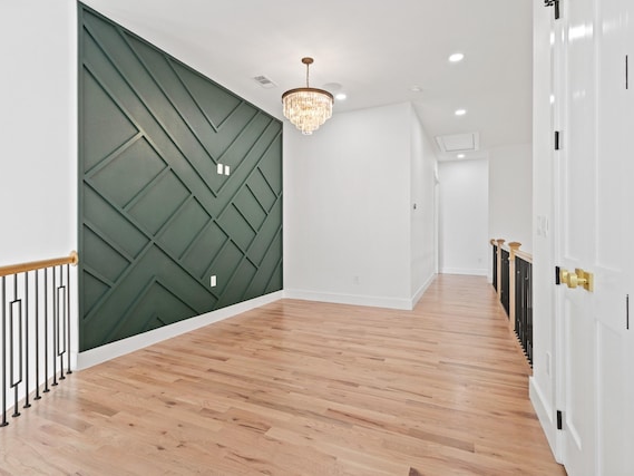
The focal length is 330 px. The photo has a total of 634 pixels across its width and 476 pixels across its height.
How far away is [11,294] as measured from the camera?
8.31 ft

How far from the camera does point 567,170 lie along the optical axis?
59.6 inches

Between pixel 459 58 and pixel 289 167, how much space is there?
9.83 ft

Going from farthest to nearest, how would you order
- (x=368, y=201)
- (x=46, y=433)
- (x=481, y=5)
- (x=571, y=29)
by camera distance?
(x=368, y=201) > (x=481, y=5) > (x=46, y=433) > (x=571, y=29)

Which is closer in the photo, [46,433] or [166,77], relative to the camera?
[46,433]

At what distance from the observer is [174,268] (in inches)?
141

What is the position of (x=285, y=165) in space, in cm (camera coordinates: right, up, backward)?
(-54, 124, -564)

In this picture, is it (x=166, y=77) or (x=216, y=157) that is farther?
(x=216, y=157)

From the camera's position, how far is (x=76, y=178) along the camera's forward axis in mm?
2656

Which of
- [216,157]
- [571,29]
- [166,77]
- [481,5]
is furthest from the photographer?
[216,157]

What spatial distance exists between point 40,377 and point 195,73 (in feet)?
11.0

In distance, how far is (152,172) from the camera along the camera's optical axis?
3297 mm

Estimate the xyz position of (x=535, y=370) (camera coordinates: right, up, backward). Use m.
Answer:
(1.39, -0.85, -2.10)

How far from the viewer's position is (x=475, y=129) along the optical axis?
5947 mm

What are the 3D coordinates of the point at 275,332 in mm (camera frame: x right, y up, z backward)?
(-465, -1064, -3694)

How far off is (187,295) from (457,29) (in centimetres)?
385

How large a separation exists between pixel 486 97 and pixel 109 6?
174 inches

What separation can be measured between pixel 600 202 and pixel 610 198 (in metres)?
0.11

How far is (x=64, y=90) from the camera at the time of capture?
2.65 meters

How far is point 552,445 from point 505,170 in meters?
6.62

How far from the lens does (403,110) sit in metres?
4.75

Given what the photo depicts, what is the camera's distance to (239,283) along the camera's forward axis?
4.58 m

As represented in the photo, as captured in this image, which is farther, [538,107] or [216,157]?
[216,157]
